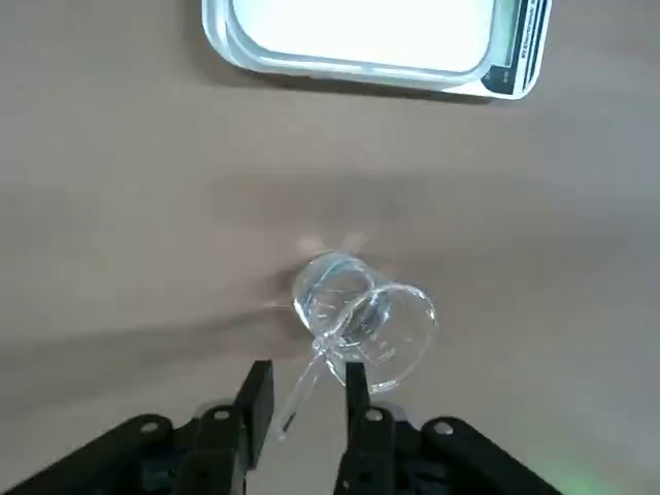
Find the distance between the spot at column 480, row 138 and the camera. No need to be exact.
0.27m
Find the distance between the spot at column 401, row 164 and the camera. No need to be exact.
0.25m
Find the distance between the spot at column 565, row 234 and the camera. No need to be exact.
0.32m
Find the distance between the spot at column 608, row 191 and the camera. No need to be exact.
0.33m
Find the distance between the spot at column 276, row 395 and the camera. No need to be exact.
0.26m
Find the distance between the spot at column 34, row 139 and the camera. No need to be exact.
0.18m
